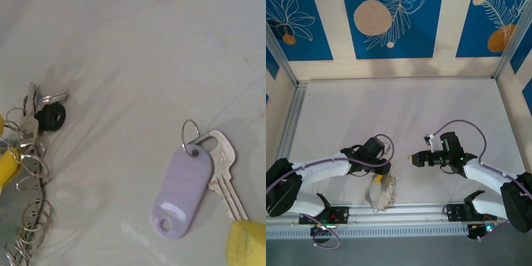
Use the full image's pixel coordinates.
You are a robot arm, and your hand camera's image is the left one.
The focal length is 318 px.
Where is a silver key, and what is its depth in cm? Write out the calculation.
Pixel: (225, 173)
Endpoints: (214, 129), (231, 219)
Apparent span = √((231 - 214)² + (219 - 129)²) = 92 px
Real span ≈ 4.2 cm
Distance = focal length · real span / apparent span = 318 · 4.2 / 92 = 14.5 cm
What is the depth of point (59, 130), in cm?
23.2
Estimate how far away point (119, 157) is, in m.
0.189
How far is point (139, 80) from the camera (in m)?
0.192
